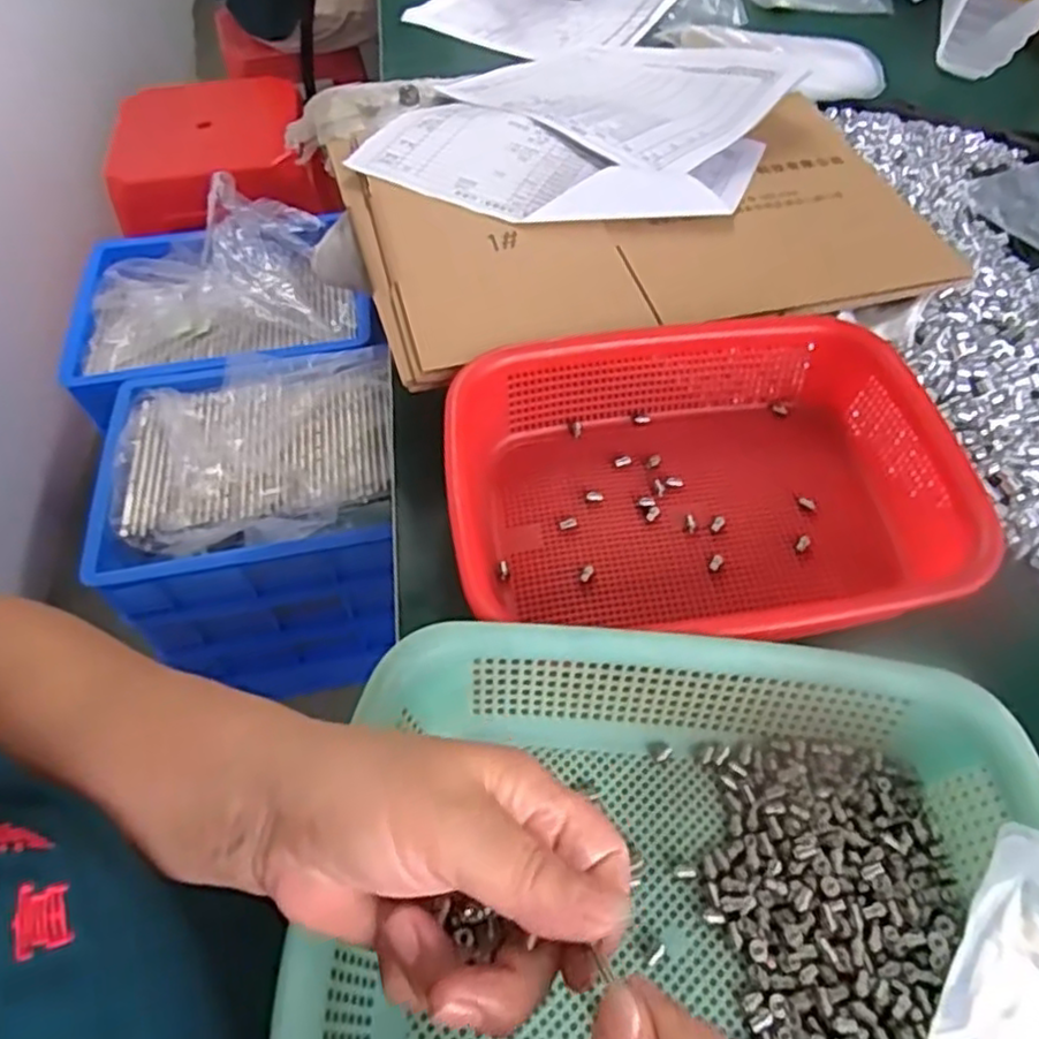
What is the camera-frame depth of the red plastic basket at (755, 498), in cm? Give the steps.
Edges: (452, 550), (986, 488)
Physical size parallel to the image plane ≈ 32.6 cm
Size in the image = √((986 - 452)² + (550 - 488)²) = 538 px
Focal length ≈ 770 px
Distance = focal length × physical size / size in the image = 770 × 32.6 / 538 = 46.7 cm
